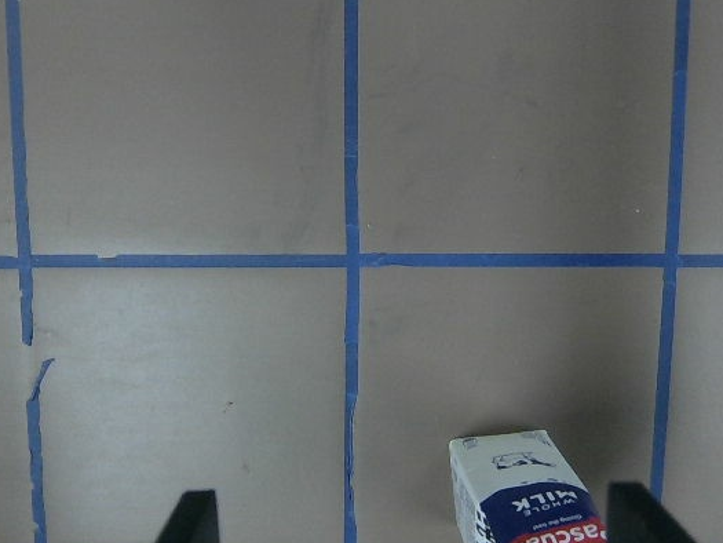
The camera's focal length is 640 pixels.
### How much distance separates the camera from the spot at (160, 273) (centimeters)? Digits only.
47.7

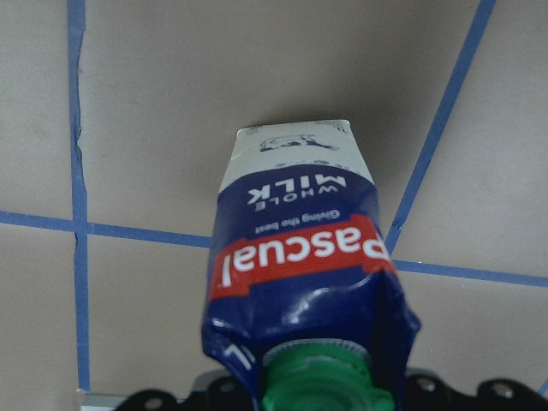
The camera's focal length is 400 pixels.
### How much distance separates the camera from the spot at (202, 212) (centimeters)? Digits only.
29.3

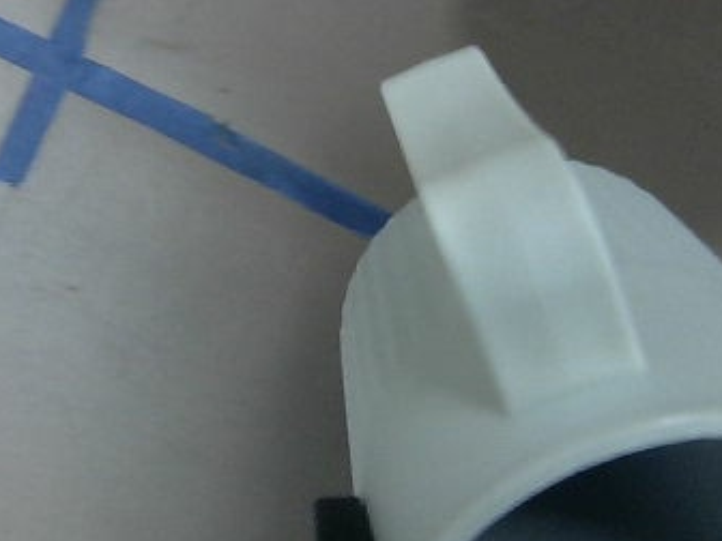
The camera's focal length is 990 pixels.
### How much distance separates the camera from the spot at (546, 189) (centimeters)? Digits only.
12.6

